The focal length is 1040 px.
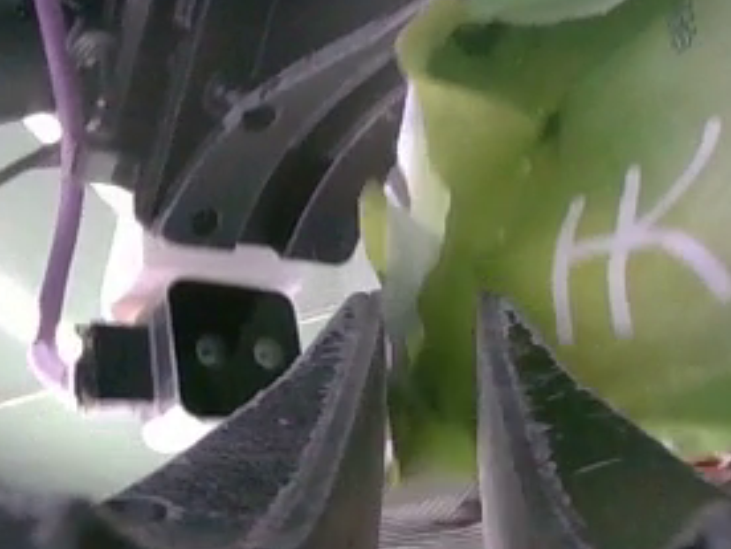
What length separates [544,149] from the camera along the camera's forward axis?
6.55 inches

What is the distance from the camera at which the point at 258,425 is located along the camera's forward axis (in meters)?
0.095

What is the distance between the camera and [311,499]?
7.7 centimetres

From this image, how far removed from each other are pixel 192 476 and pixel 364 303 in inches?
2.13

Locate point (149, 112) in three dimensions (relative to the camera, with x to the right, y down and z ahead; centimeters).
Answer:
(-5.3, -4.0, 26.0)

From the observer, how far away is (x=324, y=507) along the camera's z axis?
0.250 feet

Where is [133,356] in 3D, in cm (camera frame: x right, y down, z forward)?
(-6.2, 2.1, 28.6)

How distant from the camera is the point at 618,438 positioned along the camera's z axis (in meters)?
0.089

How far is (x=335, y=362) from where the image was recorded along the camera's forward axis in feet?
0.364

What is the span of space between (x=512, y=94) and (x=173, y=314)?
14.6 centimetres

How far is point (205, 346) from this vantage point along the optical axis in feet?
0.942

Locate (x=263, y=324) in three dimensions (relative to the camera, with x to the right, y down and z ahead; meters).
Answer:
(-0.028, 0.014, 0.299)

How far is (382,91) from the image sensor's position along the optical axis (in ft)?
0.780

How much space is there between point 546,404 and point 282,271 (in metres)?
0.215

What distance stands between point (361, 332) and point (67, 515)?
8.6cm

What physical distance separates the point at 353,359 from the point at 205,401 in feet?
0.581

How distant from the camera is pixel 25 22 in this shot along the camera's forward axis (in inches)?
11.62
